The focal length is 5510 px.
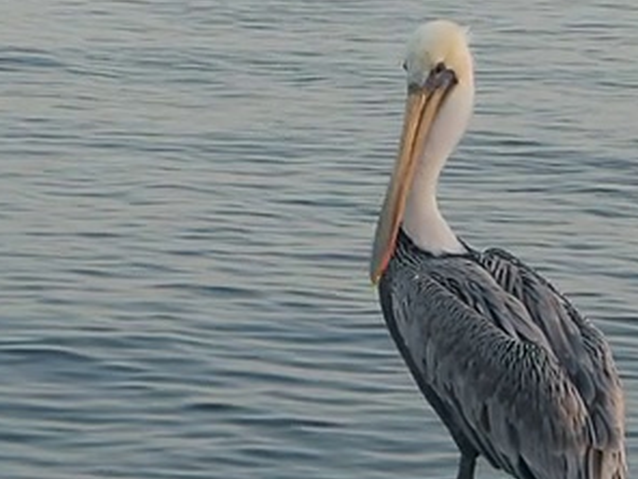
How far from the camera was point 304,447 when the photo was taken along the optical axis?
764 inches

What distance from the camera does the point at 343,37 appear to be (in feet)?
123

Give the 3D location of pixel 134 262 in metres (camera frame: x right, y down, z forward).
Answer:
(-0.83, 0.10, 24.84)

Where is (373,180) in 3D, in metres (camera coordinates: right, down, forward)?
(0.28, -0.31, 28.52)

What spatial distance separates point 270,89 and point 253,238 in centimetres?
754

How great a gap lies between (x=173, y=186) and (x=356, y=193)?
3.07 ft

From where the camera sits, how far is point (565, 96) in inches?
1330

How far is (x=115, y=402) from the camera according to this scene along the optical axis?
2047cm

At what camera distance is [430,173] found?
13.7 m

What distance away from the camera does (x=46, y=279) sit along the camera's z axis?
24.2 metres

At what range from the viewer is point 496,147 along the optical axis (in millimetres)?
30375

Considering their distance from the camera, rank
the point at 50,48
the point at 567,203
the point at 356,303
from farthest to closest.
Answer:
the point at 50,48 > the point at 567,203 > the point at 356,303

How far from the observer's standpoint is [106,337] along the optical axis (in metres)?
22.2

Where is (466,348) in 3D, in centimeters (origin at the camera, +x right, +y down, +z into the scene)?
(35, 26, 1310)

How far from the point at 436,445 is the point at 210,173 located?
914 centimetres

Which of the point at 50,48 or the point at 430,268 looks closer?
the point at 430,268

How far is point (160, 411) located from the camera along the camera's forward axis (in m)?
20.3

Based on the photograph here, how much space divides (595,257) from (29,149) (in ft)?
17.0

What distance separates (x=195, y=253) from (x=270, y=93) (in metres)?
7.89

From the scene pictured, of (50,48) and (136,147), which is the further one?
(50,48)

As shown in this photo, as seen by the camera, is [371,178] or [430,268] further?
[371,178]

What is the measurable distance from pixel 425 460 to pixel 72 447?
1237 millimetres

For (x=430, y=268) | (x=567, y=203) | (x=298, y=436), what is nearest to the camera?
(x=430, y=268)
